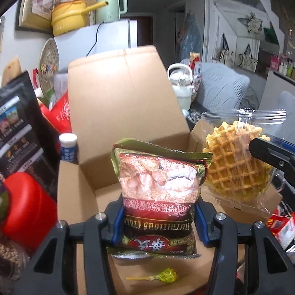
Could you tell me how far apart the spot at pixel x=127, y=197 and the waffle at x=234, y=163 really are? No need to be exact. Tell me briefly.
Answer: ~0.12 m
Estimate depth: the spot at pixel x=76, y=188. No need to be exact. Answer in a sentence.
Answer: The camera is 0.19 m from the spot at pixel x=76, y=188.
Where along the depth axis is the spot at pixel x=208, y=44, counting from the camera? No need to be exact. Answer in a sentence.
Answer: It's roughly 1.31 m from the lens.
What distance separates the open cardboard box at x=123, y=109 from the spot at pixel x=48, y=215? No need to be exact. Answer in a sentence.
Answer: I get 0.22 m.
